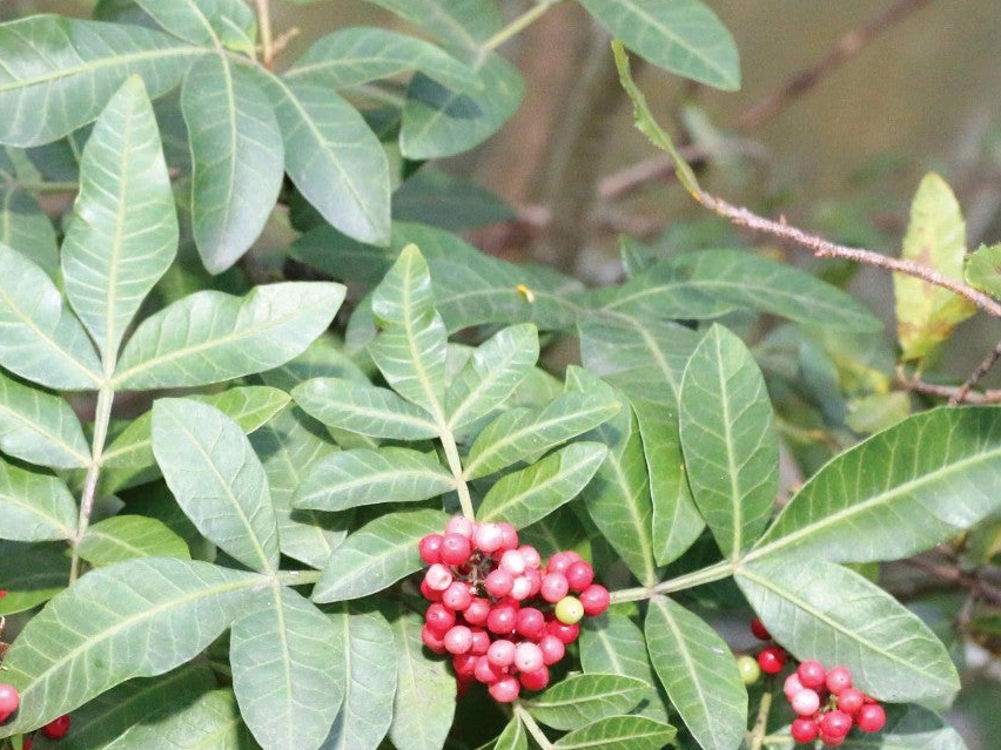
| the green stem @ column 677, row 583 width | 0.2 centimeters |
